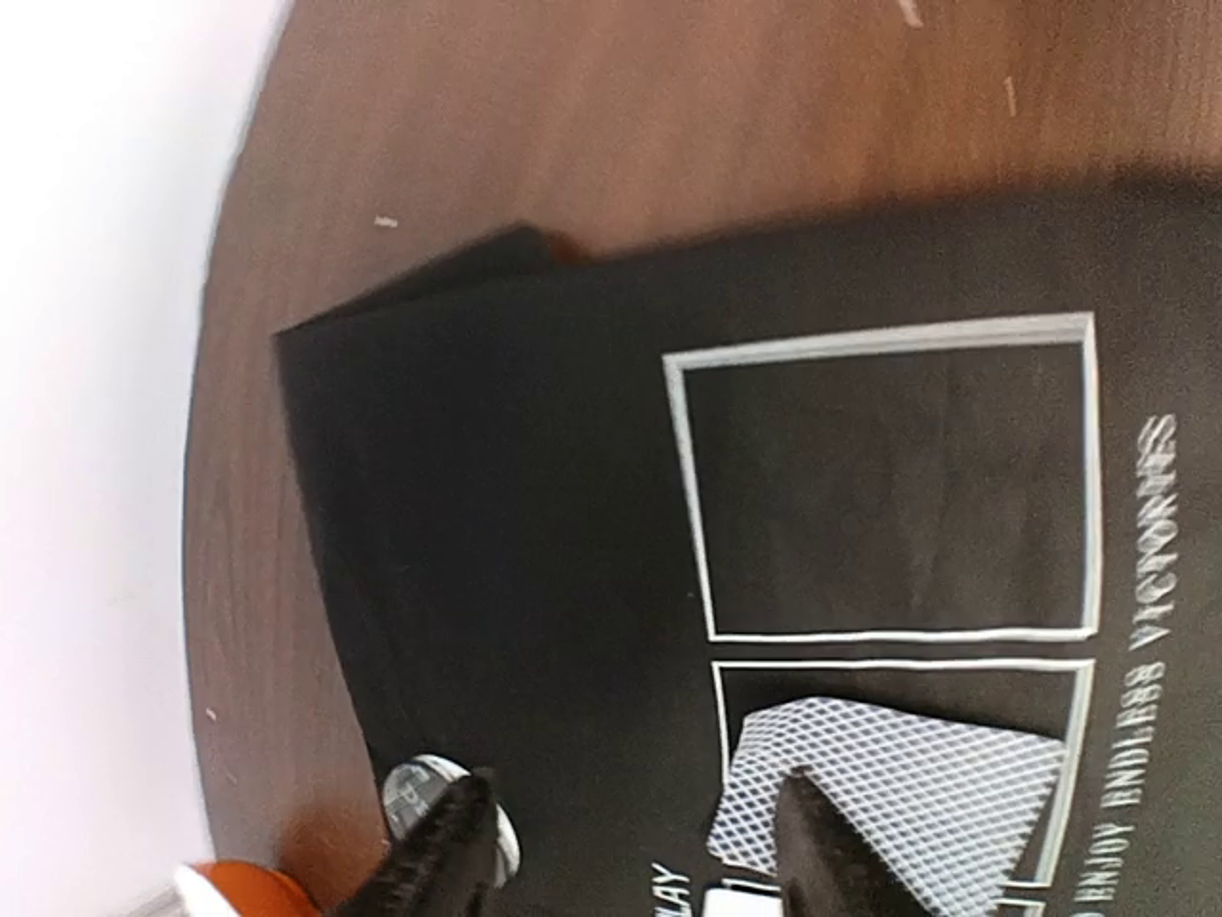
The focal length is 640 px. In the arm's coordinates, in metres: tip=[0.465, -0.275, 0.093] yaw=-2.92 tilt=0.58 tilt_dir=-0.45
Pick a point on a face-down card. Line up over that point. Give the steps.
Face-down card: at (917, 793)
Spot straight below the gripper: (763, 663)
Gap right in the picture ≈ 0.044 m
Gap up in the picture ≈ -0.032 m
Picture right, in the arm's axes = (cos(yaw), sin(yaw)) = (cos(-2.92), sin(-2.92)) = (-0.976, -0.220)
Picture up, in the arm's axes = (-sin(yaw), cos(yaw)) = (0.220, -0.976)
Move = gap right × picture right + gap up × picture up = 0.044 × (-0.976, -0.220) + (-0.032) × (0.220, -0.976) = (-0.050, 0.022) m
New position = tip + move = (0.465, -0.275) + (-0.050, 0.022) = (0.415, -0.253) m
Distance to move = √((-0.050)² + 0.022²) = 0.055 m
Lined up before moving (within 0.02 m)? 0.055 ≥ 0.02, so no
